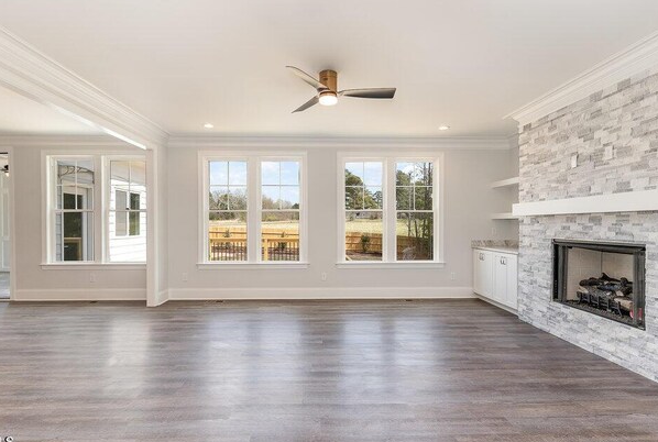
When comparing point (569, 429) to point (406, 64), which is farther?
point (406, 64)

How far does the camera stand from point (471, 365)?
330 cm

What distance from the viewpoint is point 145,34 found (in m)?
2.81

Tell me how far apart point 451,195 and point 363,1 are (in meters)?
4.40

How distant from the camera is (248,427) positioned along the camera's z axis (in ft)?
7.60

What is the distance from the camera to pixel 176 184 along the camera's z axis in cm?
614

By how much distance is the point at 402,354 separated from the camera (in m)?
3.57

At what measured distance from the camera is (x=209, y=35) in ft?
9.27

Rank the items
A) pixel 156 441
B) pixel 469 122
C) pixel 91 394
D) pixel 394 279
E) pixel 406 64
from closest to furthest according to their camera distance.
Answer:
pixel 156 441, pixel 91 394, pixel 406 64, pixel 469 122, pixel 394 279

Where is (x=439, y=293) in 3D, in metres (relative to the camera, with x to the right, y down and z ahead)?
(1.89, 1.24, 6.19)

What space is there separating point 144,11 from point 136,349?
3117 mm

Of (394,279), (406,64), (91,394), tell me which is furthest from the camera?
(394,279)

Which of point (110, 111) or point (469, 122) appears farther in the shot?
point (469, 122)

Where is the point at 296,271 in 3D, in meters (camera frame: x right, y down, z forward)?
(-0.55, 0.86, 6.18)

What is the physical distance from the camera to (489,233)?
6.25 metres

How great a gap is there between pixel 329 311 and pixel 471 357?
2.25 m

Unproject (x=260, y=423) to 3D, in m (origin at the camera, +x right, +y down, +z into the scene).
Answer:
(-0.45, 1.33, 2.35)

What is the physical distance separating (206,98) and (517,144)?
16.1ft

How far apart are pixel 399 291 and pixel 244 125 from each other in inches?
145

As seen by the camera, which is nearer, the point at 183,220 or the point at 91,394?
the point at 91,394

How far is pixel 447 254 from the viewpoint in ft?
20.5

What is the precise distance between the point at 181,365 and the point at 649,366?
4063 millimetres

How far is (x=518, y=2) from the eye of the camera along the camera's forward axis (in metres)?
2.42
